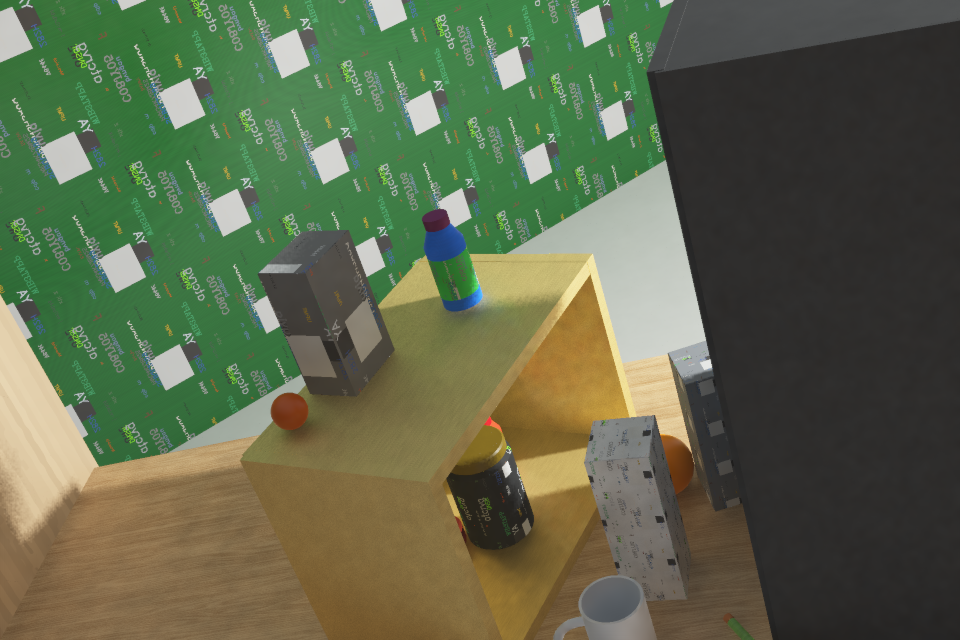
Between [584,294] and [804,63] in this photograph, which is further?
[584,294]

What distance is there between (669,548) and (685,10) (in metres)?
0.564

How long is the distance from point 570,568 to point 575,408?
9.48 inches

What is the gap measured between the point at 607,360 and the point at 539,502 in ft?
0.642

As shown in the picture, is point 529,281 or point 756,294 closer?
point 756,294

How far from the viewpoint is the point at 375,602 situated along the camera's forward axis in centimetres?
126.3

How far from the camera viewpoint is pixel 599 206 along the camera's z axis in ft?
12.764

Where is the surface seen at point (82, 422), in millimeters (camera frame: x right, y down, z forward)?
(-1083, 279, 3180)

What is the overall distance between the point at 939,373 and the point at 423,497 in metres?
0.476

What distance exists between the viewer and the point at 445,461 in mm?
1124

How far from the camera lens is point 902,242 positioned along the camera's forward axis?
897mm

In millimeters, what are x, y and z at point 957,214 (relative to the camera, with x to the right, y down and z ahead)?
(357, -79, 872)

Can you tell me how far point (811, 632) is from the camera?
1.156m

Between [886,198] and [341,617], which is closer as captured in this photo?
[886,198]

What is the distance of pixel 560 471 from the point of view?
1490 millimetres

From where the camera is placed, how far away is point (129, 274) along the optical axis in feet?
10.269

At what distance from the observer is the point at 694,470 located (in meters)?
1.446
